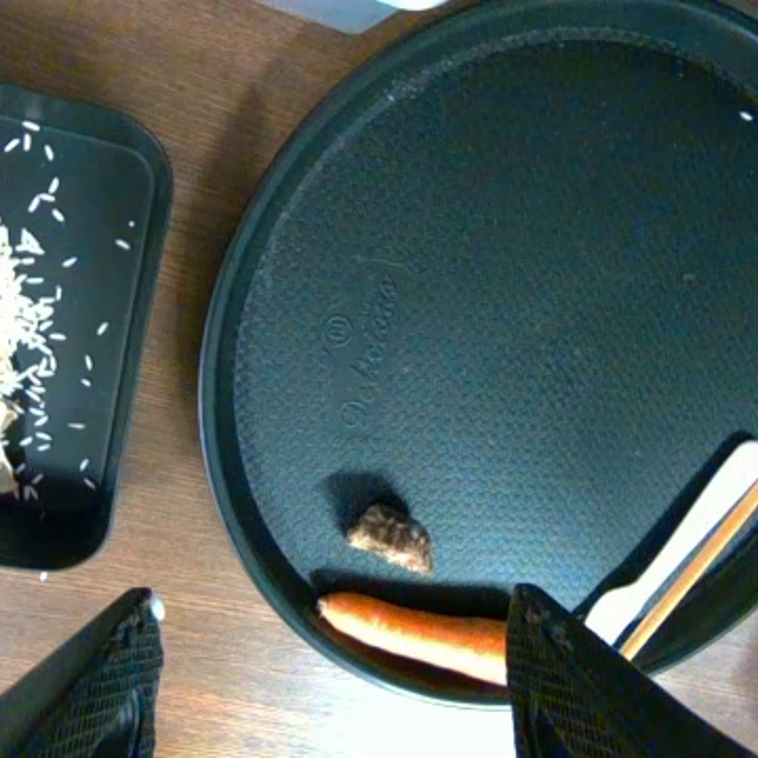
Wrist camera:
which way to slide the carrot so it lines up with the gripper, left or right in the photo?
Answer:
Left.
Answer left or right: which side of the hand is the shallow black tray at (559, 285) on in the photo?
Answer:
Right.
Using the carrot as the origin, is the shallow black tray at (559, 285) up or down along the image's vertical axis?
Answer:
Up.
